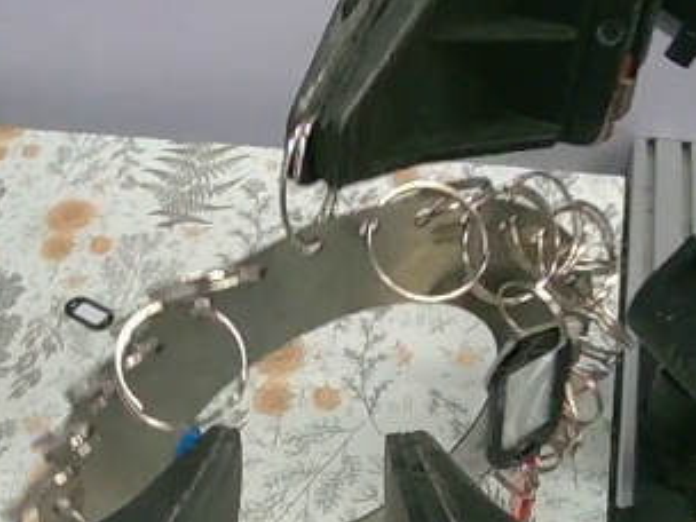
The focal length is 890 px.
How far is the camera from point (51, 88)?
3.046ft

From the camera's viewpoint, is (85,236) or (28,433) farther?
(85,236)

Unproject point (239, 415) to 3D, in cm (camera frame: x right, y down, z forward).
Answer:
(-7.8, 11.1, 62.8)

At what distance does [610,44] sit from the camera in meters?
0.203

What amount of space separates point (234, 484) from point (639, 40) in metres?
0.137

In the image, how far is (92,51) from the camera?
34.99 inches

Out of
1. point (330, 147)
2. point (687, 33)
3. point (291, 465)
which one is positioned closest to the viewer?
point (330, 147)

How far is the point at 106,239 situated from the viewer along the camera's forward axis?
2.549 feet

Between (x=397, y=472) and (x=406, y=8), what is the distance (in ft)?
0.275

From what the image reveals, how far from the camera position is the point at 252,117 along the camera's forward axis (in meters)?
0.902

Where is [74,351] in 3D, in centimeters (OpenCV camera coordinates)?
(-21.3, 7.1, 68.5)

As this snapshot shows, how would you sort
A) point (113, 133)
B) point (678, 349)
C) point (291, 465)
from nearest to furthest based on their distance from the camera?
point (678, 349) → point (291, 465) → point (113, 133)

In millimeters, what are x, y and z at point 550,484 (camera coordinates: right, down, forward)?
(132, 146, 573)

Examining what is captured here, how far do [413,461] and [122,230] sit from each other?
27.31 inches

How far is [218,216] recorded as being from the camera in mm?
786

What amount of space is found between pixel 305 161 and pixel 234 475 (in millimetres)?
55

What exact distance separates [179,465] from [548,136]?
122 mm

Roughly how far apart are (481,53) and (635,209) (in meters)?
0.599

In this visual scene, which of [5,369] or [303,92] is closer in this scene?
[303,92]

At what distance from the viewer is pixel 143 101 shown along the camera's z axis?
91.7cm

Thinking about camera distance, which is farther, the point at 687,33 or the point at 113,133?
the point at 113,133

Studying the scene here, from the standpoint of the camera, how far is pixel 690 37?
1.014 ft

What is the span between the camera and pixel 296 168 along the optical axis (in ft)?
0.518
